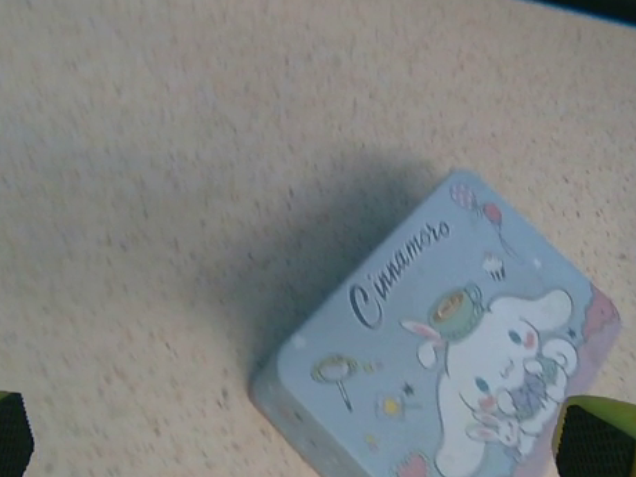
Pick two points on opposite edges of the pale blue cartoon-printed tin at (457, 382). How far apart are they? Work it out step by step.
True span ~ 12.7 cm
Endpoints: (349, 277), (544, 466)
Apparent span = sqrt((544 - 349)**2 + (466 - 277)**2) = 272 px
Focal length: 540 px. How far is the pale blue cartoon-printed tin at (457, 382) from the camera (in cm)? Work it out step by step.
Depth = focal length * true span / apparent span = 540 * 12.7 / 272 = 25.2 cm
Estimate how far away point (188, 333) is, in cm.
31.2
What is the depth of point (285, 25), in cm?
44.3
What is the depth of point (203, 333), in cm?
31.4
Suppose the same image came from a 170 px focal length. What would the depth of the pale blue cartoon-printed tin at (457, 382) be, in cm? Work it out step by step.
Depth = focal length * true span / apparent span = 170 * 12.7 / 272 = 7.9 cm
